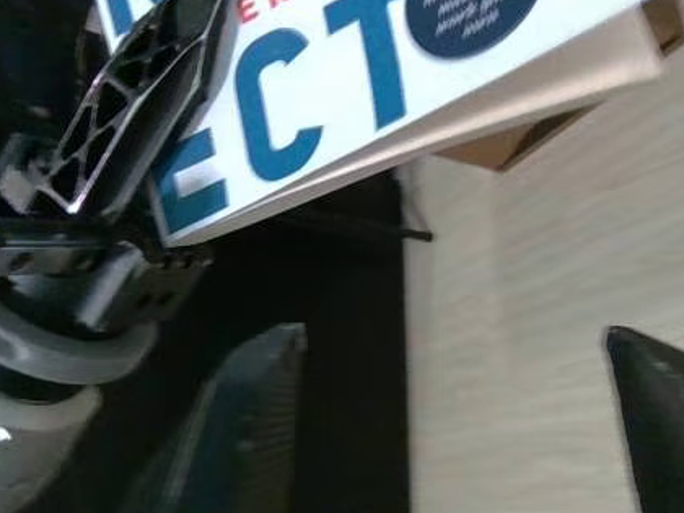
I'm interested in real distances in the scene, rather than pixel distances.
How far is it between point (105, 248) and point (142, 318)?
1.11 inches

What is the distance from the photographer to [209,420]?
0.272 feet

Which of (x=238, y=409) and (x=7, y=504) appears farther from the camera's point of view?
(x=7, y=504)

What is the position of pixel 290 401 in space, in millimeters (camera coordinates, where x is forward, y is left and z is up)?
(97, 7, -21)

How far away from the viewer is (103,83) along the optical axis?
0.589 ft

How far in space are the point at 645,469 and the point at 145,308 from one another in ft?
0.496

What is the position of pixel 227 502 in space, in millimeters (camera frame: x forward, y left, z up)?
(72, 12, -26)

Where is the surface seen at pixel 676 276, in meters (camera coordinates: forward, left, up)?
(0.903, -0.478, -0.028)

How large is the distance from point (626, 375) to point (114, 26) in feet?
0.556

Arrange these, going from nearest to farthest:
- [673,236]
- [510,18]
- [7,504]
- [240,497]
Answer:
[240,497] → [510,18] → [7,504] → [673,236]

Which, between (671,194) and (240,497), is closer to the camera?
(240,497)

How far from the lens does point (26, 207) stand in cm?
18.4

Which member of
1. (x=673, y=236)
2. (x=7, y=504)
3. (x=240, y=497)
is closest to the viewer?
(x=240, y=497)

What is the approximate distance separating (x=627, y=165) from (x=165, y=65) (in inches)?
37.92

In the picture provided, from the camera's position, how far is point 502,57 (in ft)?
0.470

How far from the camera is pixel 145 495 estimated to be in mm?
75

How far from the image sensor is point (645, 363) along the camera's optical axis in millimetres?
90

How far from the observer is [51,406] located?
20.8 cm

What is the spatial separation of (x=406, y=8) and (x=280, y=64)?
3.6 centimetres

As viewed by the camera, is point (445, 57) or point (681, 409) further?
point (445, 57)

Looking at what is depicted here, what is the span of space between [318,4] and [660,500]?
13.6cm

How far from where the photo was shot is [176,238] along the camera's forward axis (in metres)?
0.187

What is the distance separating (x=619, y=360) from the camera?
99mm
